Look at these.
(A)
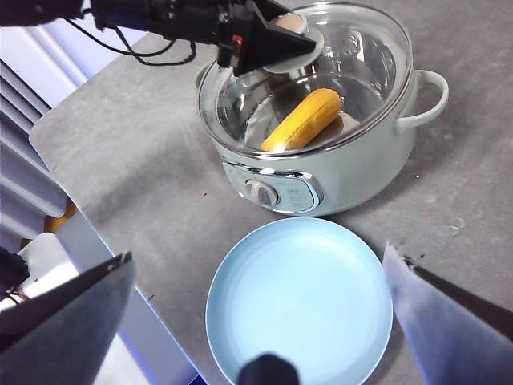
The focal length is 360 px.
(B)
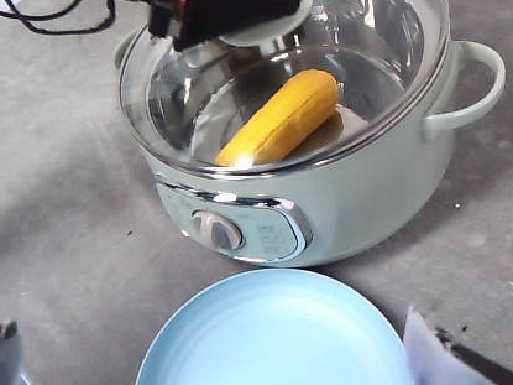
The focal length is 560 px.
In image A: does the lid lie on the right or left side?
Right
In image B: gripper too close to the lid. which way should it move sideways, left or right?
Left
